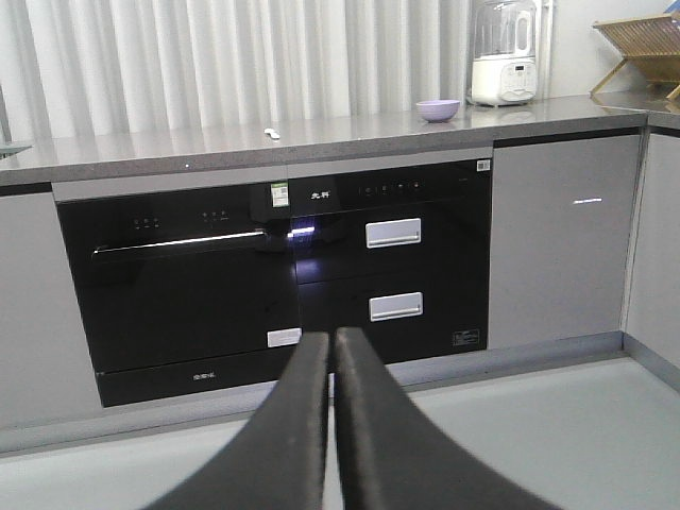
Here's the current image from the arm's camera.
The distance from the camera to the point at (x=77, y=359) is 140 centimetres.
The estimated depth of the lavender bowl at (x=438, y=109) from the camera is 162 centimetres.
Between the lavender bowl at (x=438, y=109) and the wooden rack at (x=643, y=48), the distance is 88 centimetres.
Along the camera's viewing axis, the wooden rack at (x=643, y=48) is 190 centimetres out.
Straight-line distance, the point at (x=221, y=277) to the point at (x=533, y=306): 99 centimetres.
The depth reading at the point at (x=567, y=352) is 173 centimetres.
